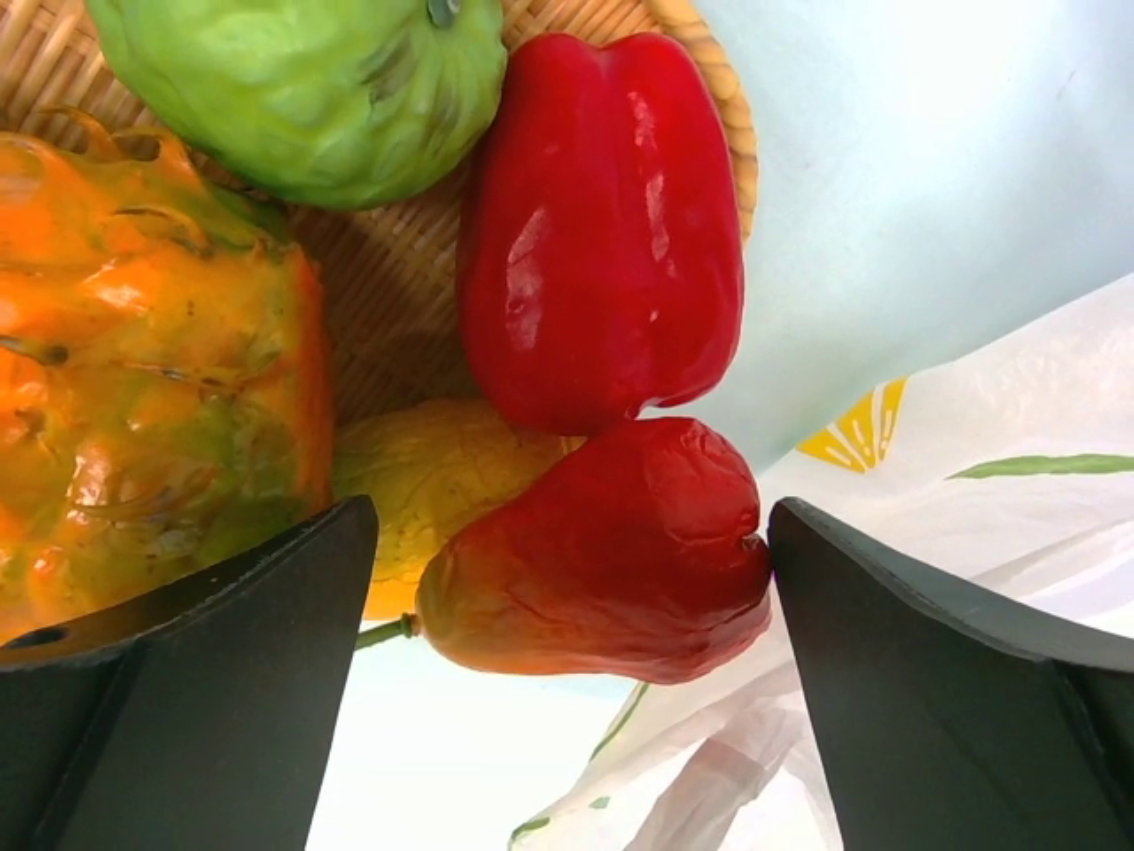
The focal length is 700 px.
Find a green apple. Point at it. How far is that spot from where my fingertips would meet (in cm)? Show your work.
Where the fingertips would meet: at (561, 497), depth ≈ 14.9 cm
Green apple: at (303, 80), depth ≈ 11.1 cm
Forward = object depth − fingertip depth = 11.1 − 14.9 = -3.8 cm
Right of the fingertips ≈ -4.1 cm
Down from the fingertips ≈ -7.0 cm
Straight-line distance = √(forward² + right² + down²) = √((-3.8)² + (-4.1)² + (-7.0)²) = 9.0 cm
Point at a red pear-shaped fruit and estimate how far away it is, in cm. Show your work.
Position in the image: (603, 559)
Edges: (442, 551), (766, 551)
Size in the image = 766 − 442 = 324 px
True size ≈ 6.8 cm
Distance = focal length × true size / size in the image = 700 × 6.8 / 324 = 14.7 cm
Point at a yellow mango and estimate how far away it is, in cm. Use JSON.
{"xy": [445, 481], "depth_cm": 17.7}
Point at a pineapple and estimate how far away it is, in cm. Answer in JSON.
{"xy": [144, 355], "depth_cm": 10.9}
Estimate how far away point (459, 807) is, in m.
0.38
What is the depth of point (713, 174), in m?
0.16
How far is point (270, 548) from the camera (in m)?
0.11
